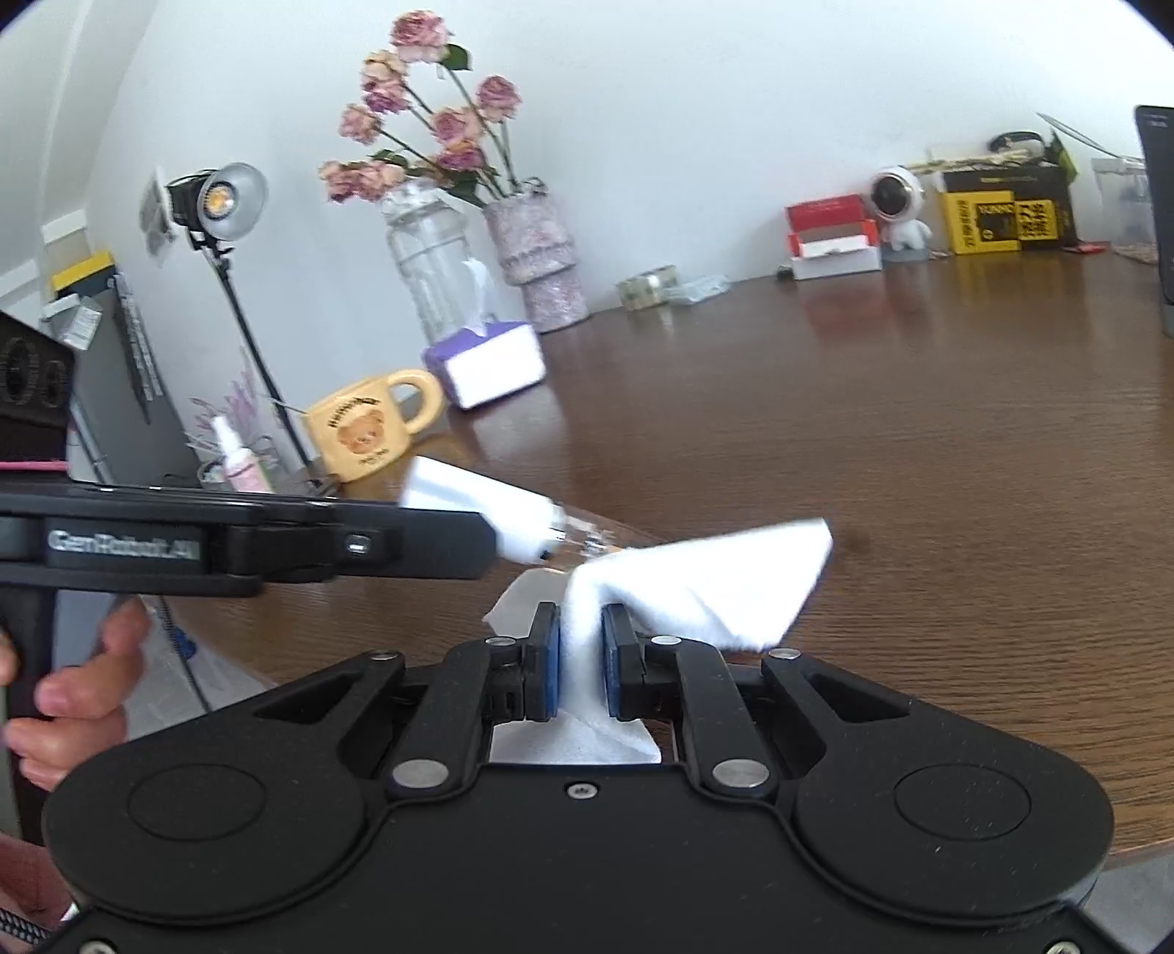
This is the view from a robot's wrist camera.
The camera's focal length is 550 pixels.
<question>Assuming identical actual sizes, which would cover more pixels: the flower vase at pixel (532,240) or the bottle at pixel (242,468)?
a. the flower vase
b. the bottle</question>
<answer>b</answer>
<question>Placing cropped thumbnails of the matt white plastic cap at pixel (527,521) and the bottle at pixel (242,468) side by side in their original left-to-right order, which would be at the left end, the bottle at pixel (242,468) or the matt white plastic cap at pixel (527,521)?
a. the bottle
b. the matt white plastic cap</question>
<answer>a</answer>
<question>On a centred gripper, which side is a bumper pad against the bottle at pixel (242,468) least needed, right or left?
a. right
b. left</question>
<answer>a</answer>
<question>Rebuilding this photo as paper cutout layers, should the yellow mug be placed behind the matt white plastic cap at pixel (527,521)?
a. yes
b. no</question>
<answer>a</answer>
